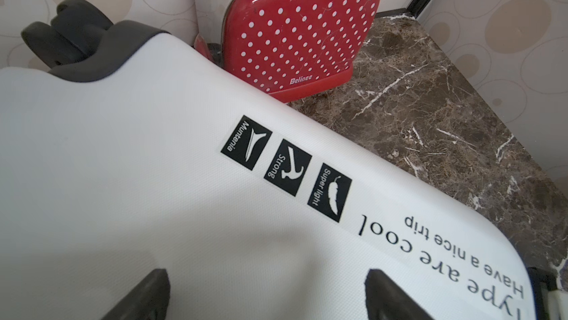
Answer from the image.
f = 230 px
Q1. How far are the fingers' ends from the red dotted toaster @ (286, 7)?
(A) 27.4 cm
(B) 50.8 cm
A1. A

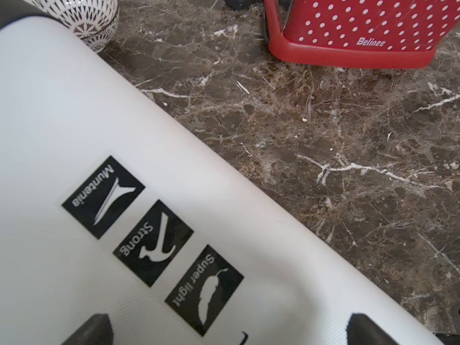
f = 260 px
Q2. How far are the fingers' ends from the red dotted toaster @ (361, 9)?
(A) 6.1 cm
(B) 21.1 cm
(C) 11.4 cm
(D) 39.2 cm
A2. D

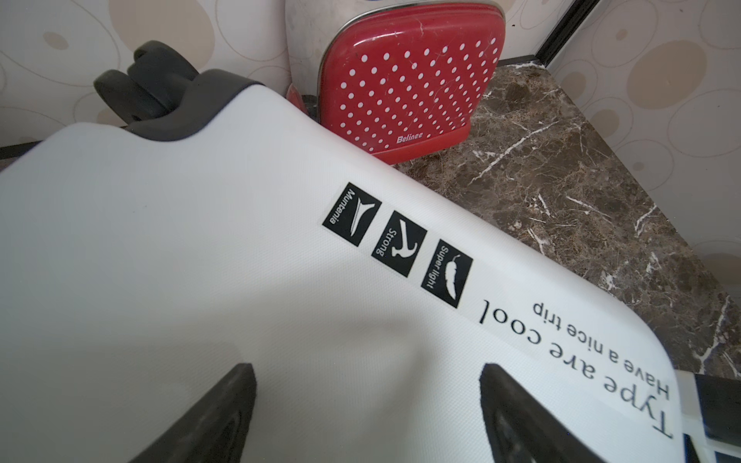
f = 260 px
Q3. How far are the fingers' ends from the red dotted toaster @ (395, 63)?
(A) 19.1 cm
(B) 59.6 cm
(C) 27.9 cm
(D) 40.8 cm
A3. C

